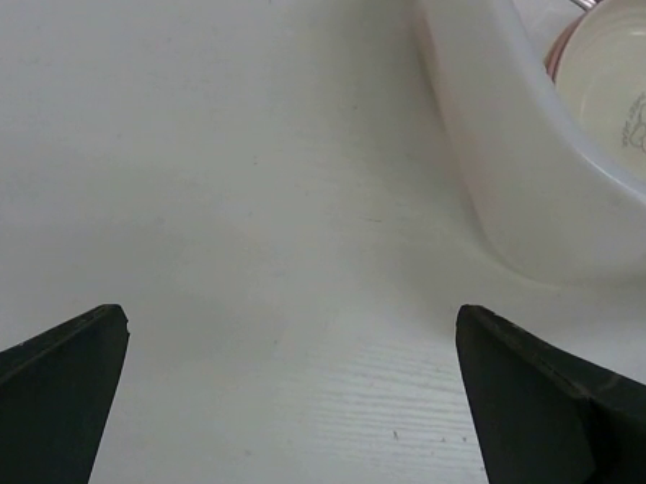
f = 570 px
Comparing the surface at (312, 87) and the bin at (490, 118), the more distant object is the surface at (312, 87).
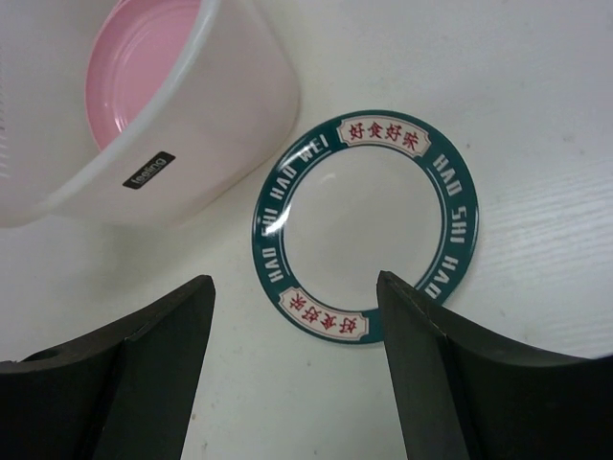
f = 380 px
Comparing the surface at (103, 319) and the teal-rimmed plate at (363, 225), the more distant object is the surface at (103, 319).
